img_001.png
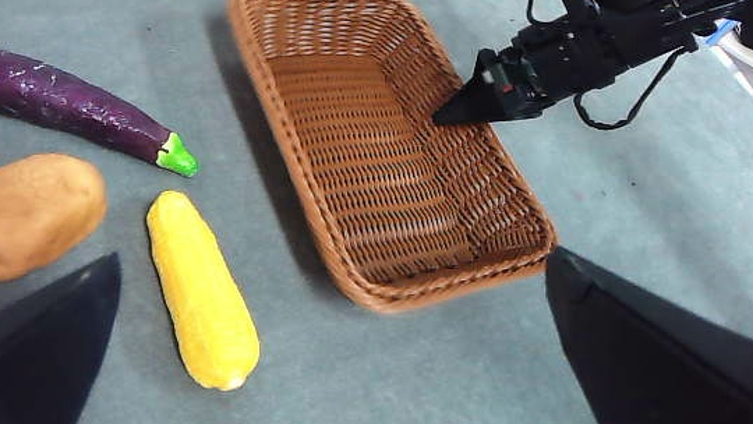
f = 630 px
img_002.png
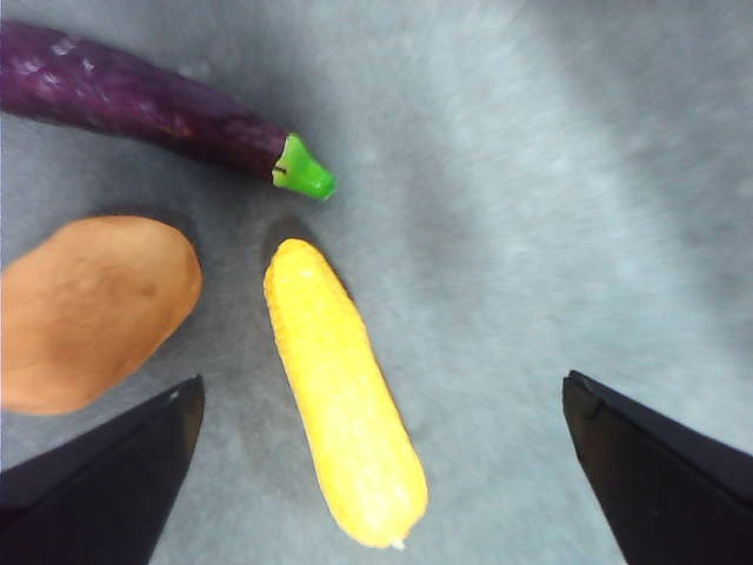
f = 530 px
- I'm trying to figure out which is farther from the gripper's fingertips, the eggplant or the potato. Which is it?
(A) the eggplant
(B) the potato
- A
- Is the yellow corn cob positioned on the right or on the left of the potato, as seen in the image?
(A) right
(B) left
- A
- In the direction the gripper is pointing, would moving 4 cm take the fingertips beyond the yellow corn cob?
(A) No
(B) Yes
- A
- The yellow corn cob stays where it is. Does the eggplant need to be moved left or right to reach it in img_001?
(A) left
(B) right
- B
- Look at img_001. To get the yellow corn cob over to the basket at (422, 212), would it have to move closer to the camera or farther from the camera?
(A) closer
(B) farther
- B
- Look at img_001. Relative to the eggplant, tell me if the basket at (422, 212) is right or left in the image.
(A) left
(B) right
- B
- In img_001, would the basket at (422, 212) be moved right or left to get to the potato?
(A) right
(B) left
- B
